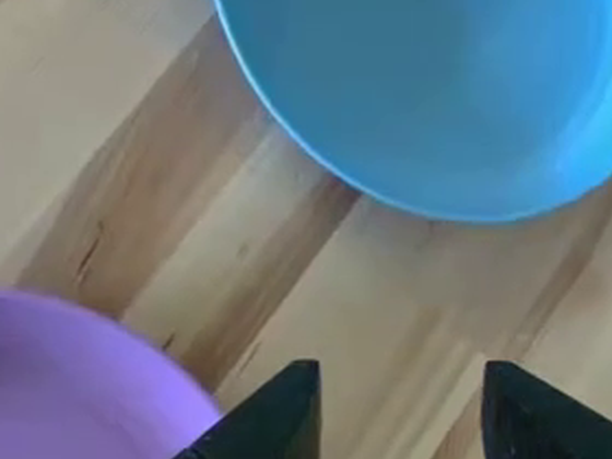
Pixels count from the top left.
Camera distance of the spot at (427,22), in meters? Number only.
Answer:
0.294
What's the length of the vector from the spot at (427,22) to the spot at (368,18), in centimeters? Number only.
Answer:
2.6
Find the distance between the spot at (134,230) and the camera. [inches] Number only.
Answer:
10.4
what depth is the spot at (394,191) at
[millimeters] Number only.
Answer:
262
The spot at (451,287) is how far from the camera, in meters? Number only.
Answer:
0.292
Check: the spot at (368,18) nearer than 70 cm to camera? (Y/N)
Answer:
Y
